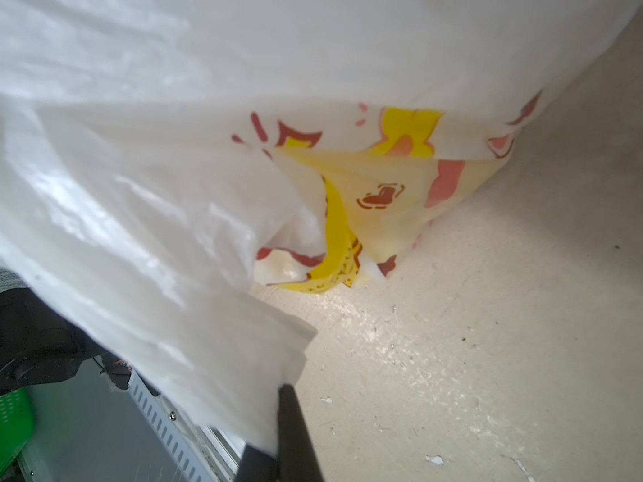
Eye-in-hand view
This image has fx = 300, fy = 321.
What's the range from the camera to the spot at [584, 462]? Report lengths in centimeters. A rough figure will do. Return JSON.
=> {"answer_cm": 19}
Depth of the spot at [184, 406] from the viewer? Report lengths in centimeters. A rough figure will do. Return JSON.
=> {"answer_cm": 7}
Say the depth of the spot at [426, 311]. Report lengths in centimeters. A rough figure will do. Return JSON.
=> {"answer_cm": 22}
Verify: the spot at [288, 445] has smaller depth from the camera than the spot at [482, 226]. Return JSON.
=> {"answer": true}
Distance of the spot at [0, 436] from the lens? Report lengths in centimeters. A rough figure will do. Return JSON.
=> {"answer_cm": 47}
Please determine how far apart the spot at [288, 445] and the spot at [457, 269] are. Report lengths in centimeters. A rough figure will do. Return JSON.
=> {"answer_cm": 17}
